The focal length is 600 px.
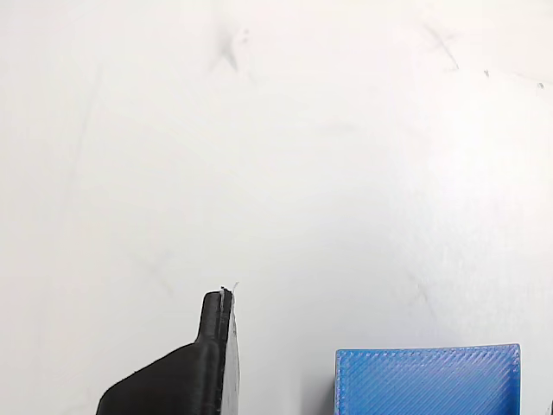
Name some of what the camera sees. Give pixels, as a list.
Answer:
- blue cube [429,380]

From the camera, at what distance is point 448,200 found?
207 millimetres

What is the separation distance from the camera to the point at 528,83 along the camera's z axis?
0.223 m

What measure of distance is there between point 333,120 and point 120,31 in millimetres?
109

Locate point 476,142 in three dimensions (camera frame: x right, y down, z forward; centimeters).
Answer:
(6.9, -2.6, 21.5)

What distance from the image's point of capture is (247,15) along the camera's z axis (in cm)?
24.5

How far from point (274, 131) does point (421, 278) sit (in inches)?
3.03

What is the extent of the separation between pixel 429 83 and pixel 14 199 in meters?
0.178

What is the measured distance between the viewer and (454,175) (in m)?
0.210

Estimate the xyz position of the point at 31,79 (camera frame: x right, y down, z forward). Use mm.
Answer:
(-123, -61, 248)

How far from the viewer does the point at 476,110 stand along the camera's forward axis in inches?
8.65

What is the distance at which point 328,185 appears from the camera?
0.213 metres

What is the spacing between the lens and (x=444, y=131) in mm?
217

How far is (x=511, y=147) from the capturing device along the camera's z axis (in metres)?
0.213

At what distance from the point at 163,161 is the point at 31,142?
0.067 meters
